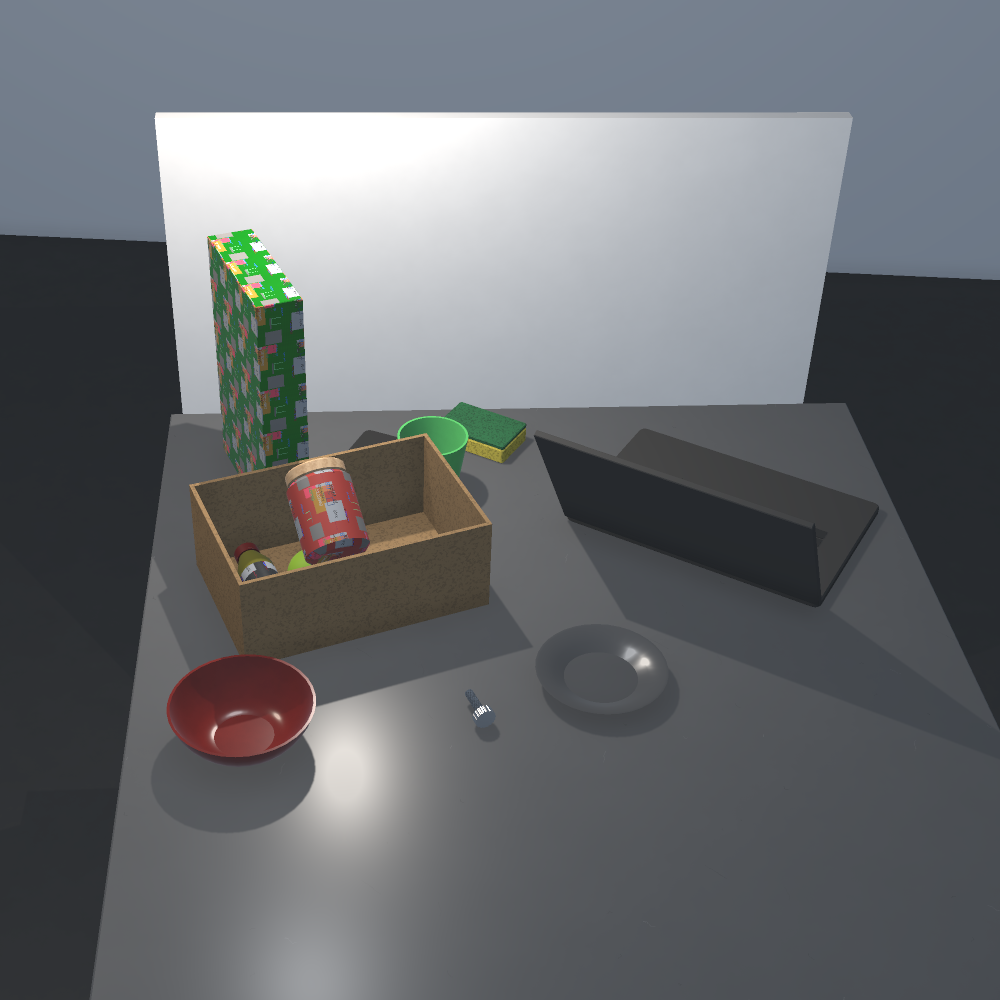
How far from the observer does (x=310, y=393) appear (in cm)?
248.6

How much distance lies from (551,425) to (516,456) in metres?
0.092

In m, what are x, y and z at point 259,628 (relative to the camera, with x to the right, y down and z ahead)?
(-0.267, 0.143, 1.799)

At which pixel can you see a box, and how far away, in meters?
[258,354], 1.882 meters

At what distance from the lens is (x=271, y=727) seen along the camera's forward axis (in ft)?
5.720

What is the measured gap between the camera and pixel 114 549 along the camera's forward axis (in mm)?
3435

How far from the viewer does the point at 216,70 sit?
4.257 m

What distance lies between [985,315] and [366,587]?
3.008 m

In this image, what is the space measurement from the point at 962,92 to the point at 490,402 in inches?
90.30

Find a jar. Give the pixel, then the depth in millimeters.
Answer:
(326, 510), 1831 millimeters

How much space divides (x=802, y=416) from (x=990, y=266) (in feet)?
8.187

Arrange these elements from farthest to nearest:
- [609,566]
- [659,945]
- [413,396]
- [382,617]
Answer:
[413,396] → [609,566] → [382,617] → [659,945]

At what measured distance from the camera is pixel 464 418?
2198 mm

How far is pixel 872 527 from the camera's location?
2080 millimetres

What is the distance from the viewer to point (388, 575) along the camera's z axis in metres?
1.835

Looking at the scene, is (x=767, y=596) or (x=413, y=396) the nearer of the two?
(x=767, y=596)

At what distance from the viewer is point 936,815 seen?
168.1 cm

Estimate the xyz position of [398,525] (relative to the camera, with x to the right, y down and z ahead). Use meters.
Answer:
(-0.128, 0.032, 2.042)

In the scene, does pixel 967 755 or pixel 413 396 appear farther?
pixel 413 396
